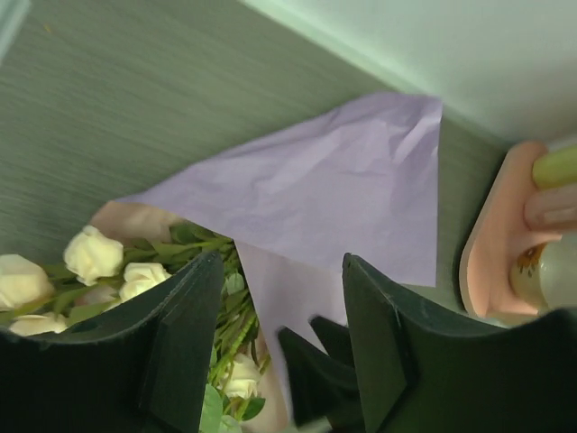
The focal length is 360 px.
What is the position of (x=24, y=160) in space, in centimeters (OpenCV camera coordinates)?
(-24.9, -5.5, 32.9)

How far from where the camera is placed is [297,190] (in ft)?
1.413

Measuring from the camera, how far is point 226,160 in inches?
15.68

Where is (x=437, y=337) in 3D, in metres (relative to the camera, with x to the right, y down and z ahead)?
(0.026, 0.021, 0.061)

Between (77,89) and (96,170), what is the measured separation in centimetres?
8.7

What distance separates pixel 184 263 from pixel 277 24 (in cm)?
35.2

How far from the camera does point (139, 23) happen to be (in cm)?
39.7

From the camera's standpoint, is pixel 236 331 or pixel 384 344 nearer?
pixel 384 344

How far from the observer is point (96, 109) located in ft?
1.190

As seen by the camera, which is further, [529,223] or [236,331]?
[529,223]

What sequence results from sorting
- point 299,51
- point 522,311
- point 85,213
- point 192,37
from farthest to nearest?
point 522,311 > point 299,51 > point 192,37 > point 85,213

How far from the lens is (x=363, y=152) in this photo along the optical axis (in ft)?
1.587

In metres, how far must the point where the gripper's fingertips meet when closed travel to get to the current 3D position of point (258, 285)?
0.229

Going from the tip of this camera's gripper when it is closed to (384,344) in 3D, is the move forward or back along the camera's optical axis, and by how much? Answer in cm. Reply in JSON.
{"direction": "back", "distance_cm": 6.0}

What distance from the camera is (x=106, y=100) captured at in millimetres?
368

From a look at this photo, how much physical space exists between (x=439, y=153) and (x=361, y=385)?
1.746ft

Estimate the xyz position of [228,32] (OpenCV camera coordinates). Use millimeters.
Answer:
(-77, -236, 446)

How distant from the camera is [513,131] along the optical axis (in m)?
0.659

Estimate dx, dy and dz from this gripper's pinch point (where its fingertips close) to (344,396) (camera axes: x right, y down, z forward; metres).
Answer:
(0.041, 0.103, 0.089)

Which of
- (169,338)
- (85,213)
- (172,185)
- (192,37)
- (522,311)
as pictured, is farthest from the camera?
(522,311)

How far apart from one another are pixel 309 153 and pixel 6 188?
314 mm

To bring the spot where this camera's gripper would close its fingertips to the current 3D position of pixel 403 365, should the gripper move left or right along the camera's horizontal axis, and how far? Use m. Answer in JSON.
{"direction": "right", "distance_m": 0.028}

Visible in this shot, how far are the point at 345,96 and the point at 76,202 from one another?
1.220ft

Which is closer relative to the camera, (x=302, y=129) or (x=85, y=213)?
(x=85, y=213)

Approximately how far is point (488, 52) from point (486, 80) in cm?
6.1

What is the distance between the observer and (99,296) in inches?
11.30

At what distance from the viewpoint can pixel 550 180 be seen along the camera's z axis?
60.3 centimetres
